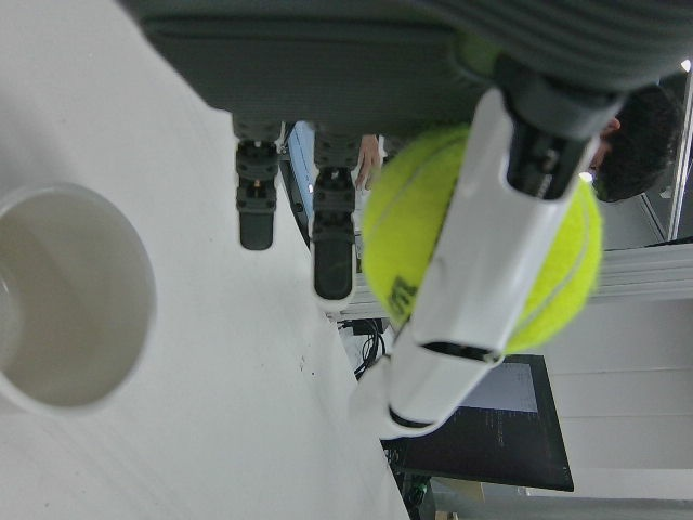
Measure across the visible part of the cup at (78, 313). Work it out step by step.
Actual size ≈ 9.1 cm
Endpoints: (78, 185), (78, 408)
Size in pixels = 408 - 185 = 223 px
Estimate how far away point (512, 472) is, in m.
0.924
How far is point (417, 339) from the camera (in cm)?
9.8
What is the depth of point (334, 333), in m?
0.750
